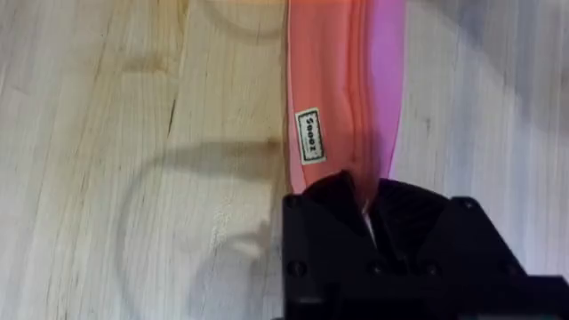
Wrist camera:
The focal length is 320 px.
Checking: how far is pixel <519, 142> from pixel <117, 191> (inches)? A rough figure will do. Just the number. 13
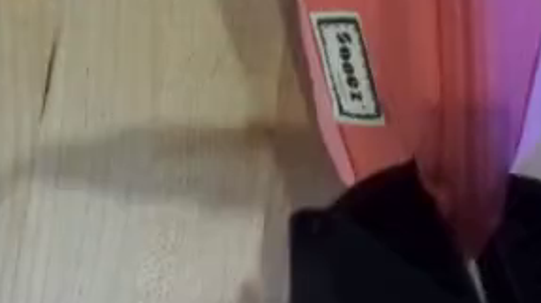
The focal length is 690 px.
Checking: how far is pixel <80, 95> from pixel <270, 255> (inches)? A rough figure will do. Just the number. 4
